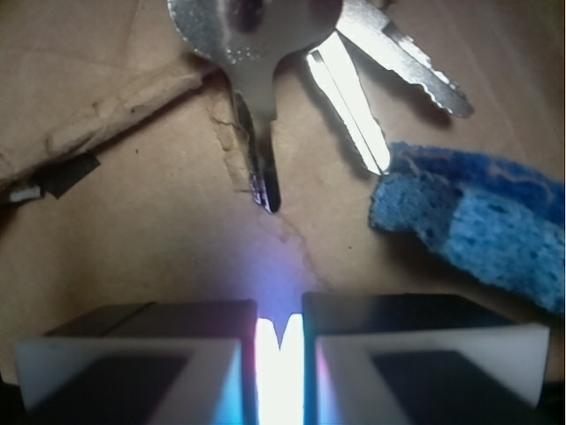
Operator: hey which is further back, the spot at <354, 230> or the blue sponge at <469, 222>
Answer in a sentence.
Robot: As for the spot at <354, 230> and the blue sponge at <469, 222>, the farther away is the spot at <354, 230>.
